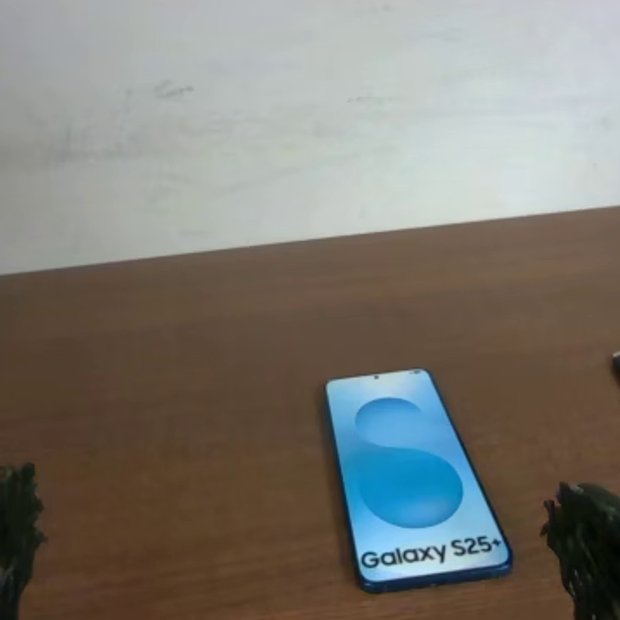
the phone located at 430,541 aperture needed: 74 mm
